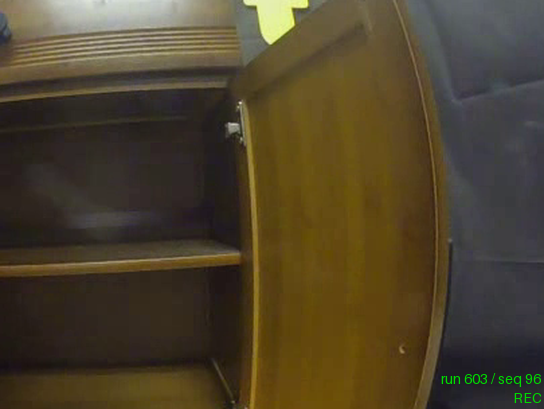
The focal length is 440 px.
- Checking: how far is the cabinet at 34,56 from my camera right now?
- Roughly 411 mm.
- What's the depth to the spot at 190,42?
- Roughly 472 mm.
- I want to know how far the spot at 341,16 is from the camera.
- Roughly 281 mm.
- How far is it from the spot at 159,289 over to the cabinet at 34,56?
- Roughly 572 mm.
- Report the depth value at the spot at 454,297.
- Roughly 866 mm.
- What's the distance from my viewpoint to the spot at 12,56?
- Roughly 403 mm.
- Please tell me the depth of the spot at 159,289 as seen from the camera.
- Roughly 826 mm.
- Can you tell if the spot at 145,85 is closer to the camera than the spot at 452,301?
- Yes.
